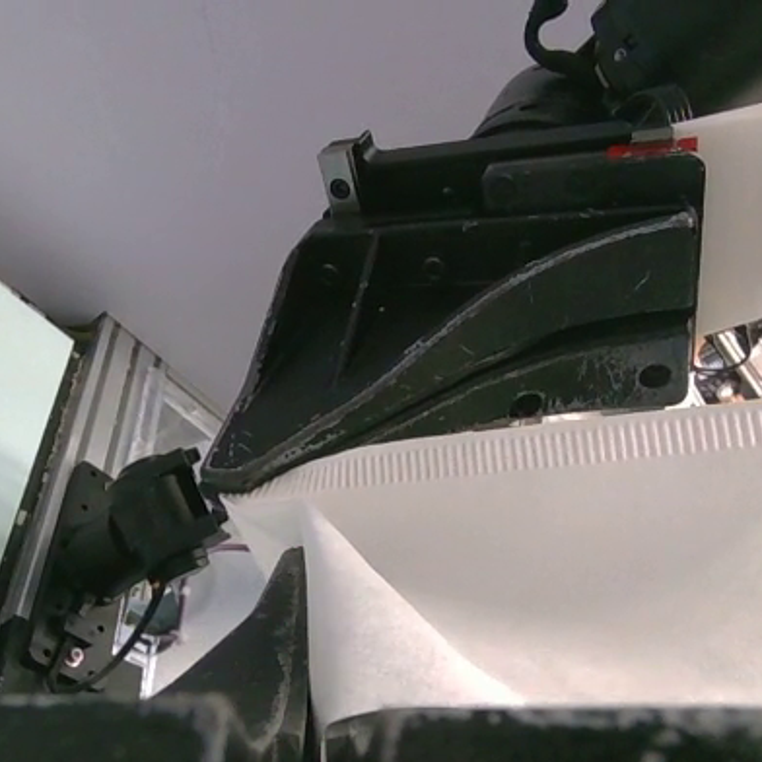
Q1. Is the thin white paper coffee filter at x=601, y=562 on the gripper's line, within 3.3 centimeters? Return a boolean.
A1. False

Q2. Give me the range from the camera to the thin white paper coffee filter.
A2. 15.1 centimeters.

